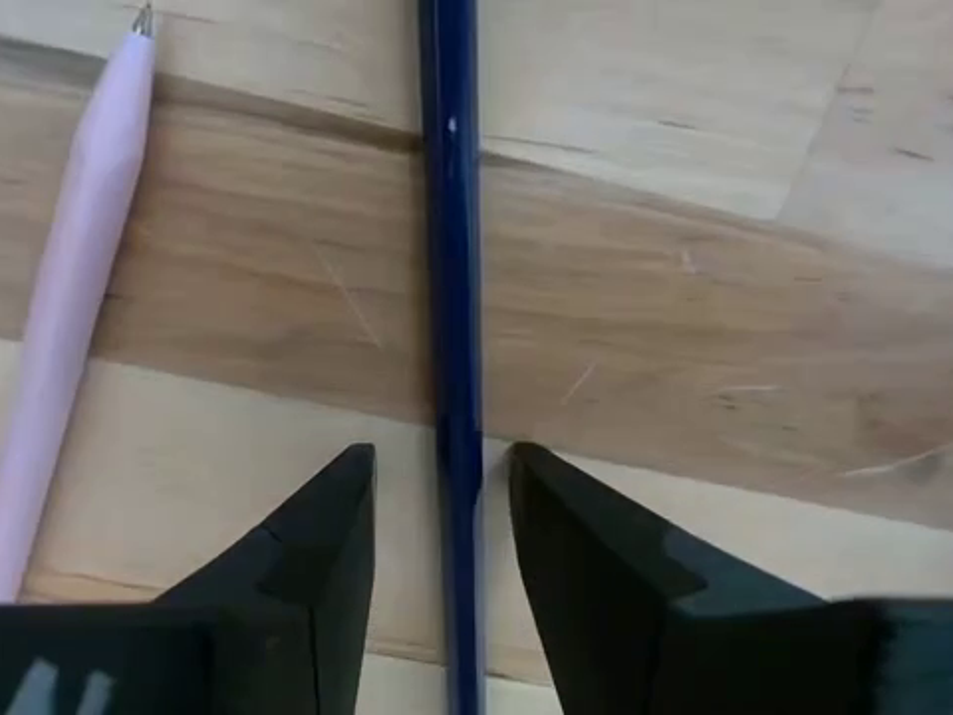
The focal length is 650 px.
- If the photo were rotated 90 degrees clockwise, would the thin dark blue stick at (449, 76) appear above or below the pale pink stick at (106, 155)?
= below
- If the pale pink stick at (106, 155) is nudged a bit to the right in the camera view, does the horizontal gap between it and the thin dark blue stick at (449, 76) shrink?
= yes
